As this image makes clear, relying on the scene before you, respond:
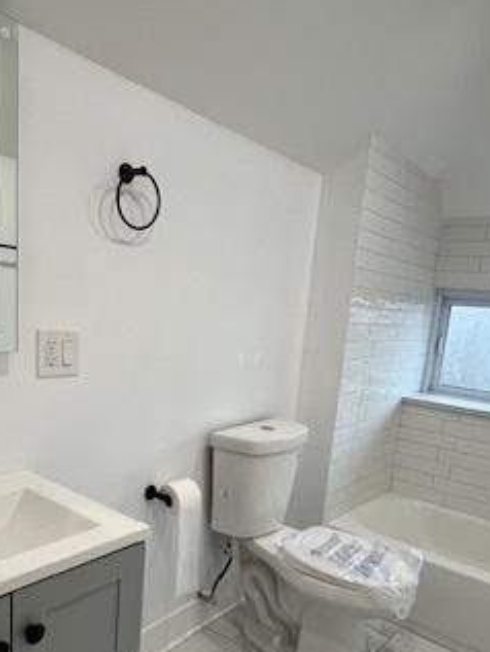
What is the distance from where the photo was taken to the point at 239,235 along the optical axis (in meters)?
2.05

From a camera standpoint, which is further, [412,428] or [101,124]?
[412,428]

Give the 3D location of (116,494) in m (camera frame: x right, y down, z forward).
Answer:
(-0.42, 0.55, 1.67)

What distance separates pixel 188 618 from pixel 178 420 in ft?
2.77

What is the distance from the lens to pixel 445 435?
2804 mm

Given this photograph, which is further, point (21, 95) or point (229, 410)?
point (229, 410)

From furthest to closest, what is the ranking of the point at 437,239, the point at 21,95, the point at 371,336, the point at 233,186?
the point at 437,239, the point at 371,336, the point at 233,186, the point at 21,95

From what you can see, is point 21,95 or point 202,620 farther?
point 202,620

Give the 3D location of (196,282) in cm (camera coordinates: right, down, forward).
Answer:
(-17, -13, 190)

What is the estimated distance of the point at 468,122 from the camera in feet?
7.96

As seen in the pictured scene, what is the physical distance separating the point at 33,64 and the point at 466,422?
2.39 m

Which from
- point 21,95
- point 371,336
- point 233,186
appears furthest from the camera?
point 371,336

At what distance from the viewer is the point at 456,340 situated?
122 inches

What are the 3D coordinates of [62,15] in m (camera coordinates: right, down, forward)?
(-0.43, -0.70, 1.40)

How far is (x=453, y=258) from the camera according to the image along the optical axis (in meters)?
2.97

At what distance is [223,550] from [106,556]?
4.21ft

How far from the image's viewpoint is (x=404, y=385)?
9.61 feet

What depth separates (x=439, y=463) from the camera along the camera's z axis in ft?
9.22

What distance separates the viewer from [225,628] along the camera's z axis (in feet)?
6.87

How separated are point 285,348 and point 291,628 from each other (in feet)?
3.78

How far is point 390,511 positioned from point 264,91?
6.82 ft

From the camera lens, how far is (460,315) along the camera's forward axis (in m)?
3.09

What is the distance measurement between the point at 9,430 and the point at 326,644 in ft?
4.33
